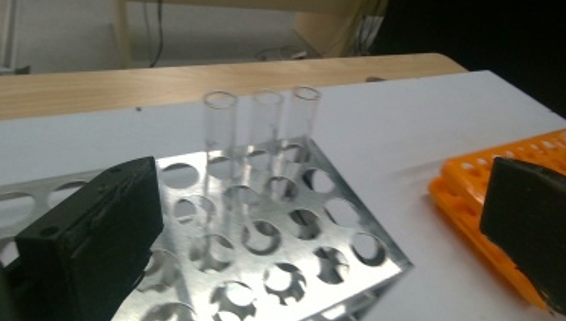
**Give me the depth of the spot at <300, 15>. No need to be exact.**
It's about 87 in away.

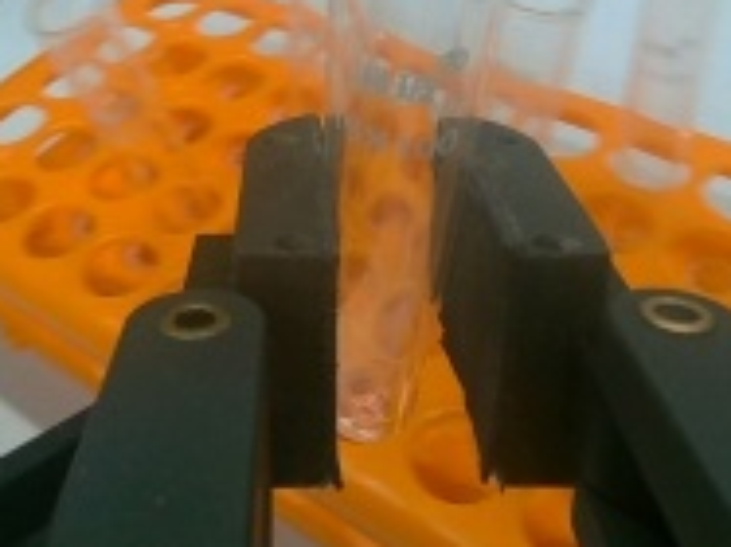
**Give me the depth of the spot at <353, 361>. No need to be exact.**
It's about 4 in away.

